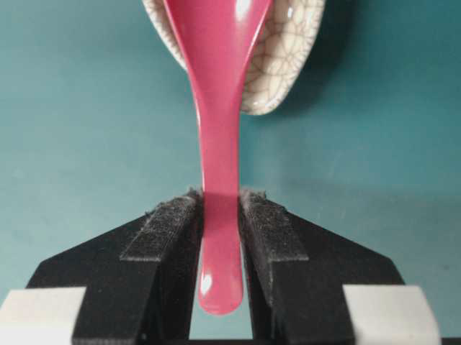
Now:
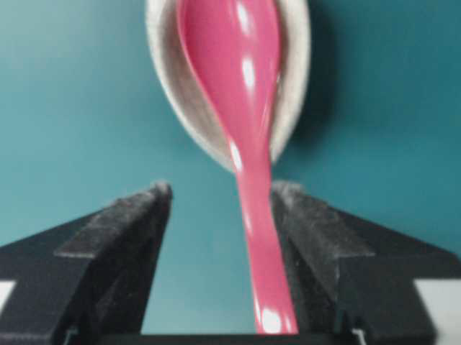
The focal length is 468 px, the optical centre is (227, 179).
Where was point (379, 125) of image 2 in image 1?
[406, 45]
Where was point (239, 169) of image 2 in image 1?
moved
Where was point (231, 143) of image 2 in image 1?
moved
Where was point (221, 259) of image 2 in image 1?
hidden
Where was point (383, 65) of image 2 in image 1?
out of view
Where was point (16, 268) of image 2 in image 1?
on the gripper
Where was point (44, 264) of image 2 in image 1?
on the gripper
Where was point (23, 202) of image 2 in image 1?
[10, 148]
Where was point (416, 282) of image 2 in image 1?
on the gripper
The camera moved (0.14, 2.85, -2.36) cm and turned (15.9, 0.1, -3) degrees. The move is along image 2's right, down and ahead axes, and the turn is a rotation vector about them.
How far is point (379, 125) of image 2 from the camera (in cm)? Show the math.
Match in image 1: (406, 45)
Lens distortion: small
Corrected for the turn = (406, 45) rotated by (-15.9, -0.1, 3) degrees = (402, 187)
Parallax in y = 187 - 125 = 62 px
Pixels from centre = 187 - 179 = 8 px
Depth = (focal length · move down - pixels from centre · move ahead) / parallax = (468 · 2.85 - 8 · (-2.36)) / 62 = (1333.8 - (-18.88)) / 62 = 1352.68 / 62 = 21.8 cm
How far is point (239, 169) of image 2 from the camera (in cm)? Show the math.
Match in image 1: it moved, so can't triangulate
Estimated depth ≈ 20.0 cm
